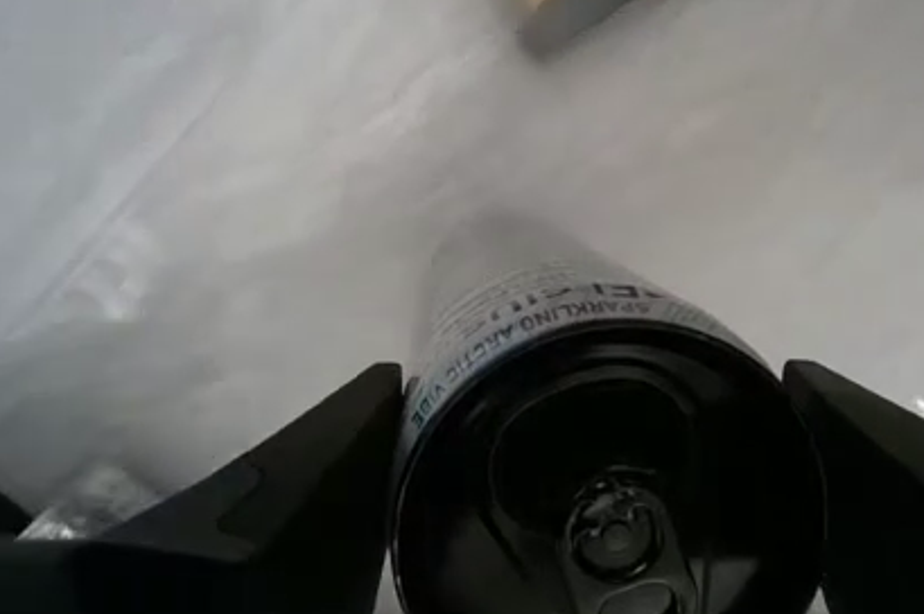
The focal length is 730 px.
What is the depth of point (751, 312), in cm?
26.8
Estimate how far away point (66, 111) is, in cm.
23.4
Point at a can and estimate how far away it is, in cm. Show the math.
Pixel: (608, 515)
Edge pixels: (400, 438), (809, 446)
Apparent size = √((809 − 400)² + (446 − 438)²) = 409 px
Actual size ≈ 5.0 cm
Depth = focal length × actual size / apparent size = 730 × 5.0 / 409 = 8.9 cm
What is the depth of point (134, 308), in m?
0.248
